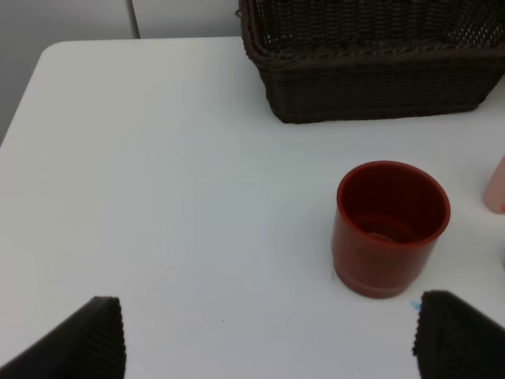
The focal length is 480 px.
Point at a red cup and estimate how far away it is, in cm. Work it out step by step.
Position in the image: (391, 224)
Endpoints: (347, 286), (413, 167)
Size in the image = √((413 − 347)² + (286 − 167)²) = 136 px
Actual size ≈ 11.6 cm
Distance from the camera = focal length × actual size / size in the image = 480 × 11.6 / 136 = 40.9 cm
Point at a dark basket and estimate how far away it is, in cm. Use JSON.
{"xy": [372, 63], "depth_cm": 47.9}
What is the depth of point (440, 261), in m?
0.45
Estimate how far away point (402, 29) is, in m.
0.66
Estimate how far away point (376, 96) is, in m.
0.53
